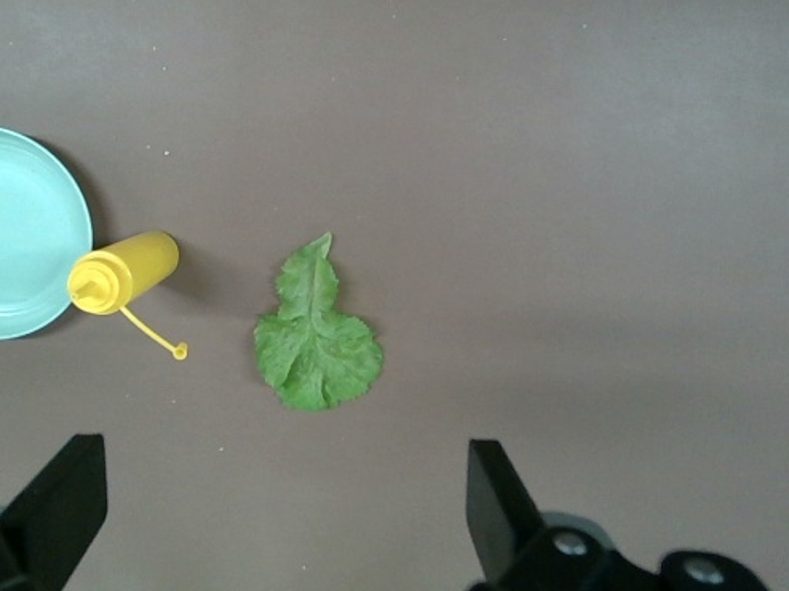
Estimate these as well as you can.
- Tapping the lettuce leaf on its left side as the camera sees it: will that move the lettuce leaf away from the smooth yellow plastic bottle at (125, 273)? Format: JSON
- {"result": "yes"}
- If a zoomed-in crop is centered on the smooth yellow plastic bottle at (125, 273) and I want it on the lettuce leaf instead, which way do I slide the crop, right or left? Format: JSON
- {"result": "right"}
